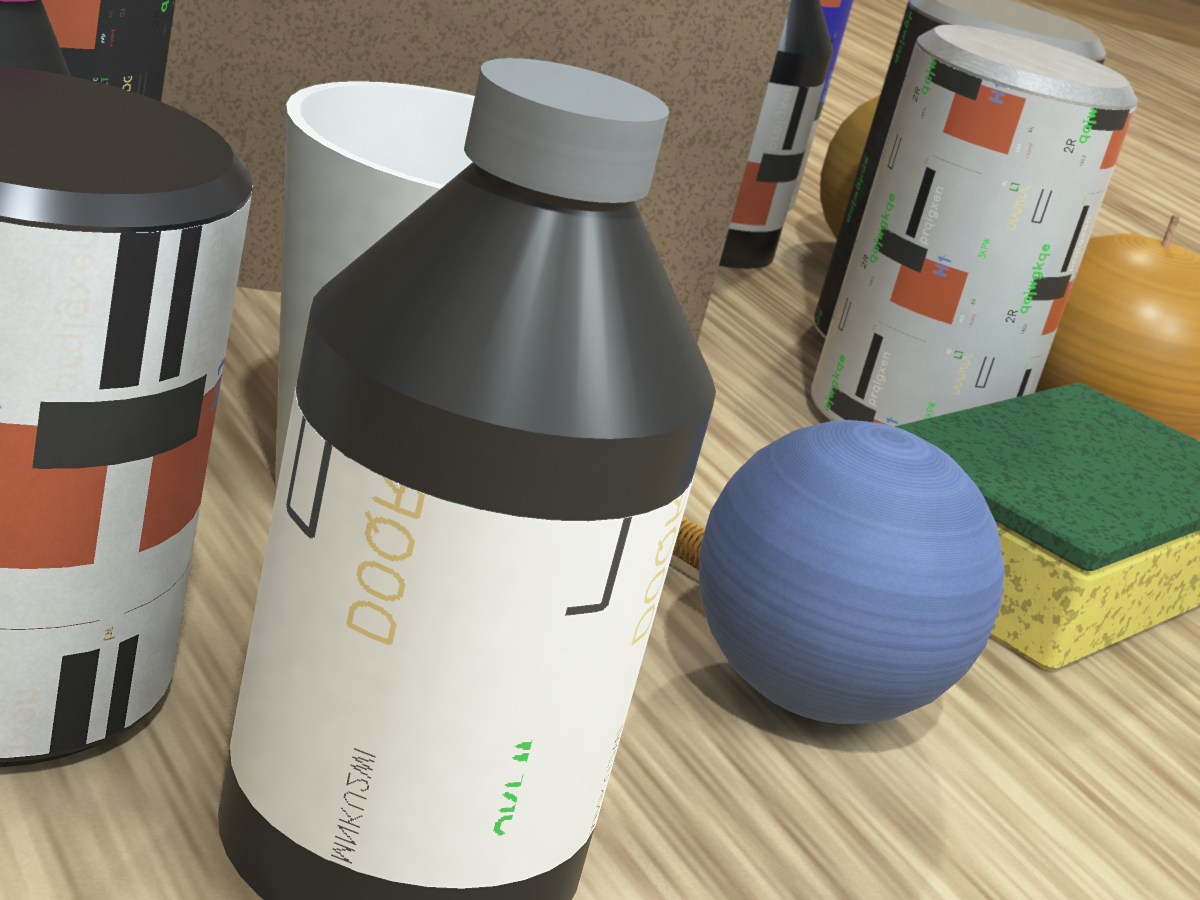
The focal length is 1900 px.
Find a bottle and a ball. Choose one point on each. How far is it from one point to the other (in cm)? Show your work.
Bottle: pixel (472, 520), depth ≈ 28.8 cm
Ball: pixel (851, 572), depth ≈ 38.7 cm
Difference across the image ≈ 7.2 cm
Depth difference = 38.7 - 28.8 = 9.9 cm
Distance = sqrt(difference across the image^2 + depth difference^2) = sqrt(7.2^2 + 9.9^2) = 12.2 cm
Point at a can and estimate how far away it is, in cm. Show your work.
Location: (971, 227)
Edge pixels: (865, 211), (1075, 274)
Size in pixels = sqrt((1075 - 865)^2 + (274 - 211)^2) = 219 px
Actual size ≈ 6.4 cm
Depth = focal length * actual size / size in pixels = 1900 * 6.4 / 219 = 55.5 cm
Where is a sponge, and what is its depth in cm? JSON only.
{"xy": [1080, 516], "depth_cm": 47.5}
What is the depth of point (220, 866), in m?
0.33
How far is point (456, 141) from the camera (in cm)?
47.6
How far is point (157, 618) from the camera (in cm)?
34.9
